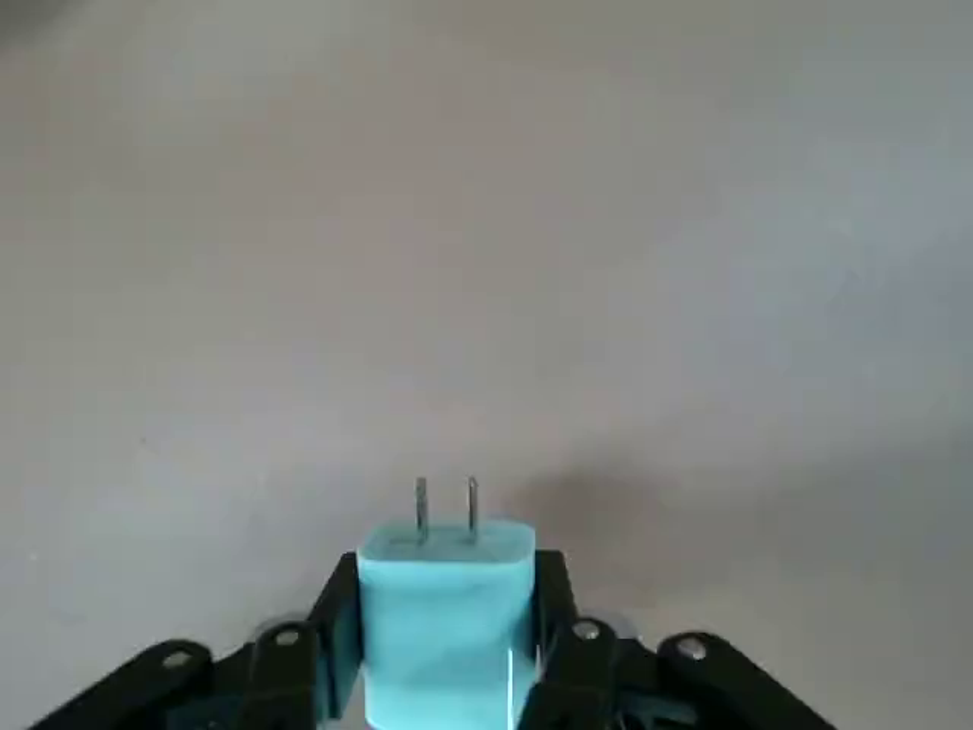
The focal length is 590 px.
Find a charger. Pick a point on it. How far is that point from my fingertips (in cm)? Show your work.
Where the fingertips would meet: at (456, 574), depth ≈ 15.6 cm
Charger: at (447, 589), depth ≈ 12.4 cm
Ahead = object depth − fingertip depth = 12.4 − 15.6 = -3.2 cm
Right of the fingertips ≈ 0.0 cm
Down from the fingertips ≈ -0.8 cm
Total distance = √(ahead² + right² + down²) = √((-3.2)² + 0.0² + (-0.8)²) = 3.3 cm
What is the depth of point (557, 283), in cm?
20.9
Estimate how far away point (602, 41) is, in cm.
21.1
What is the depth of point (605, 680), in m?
0.091
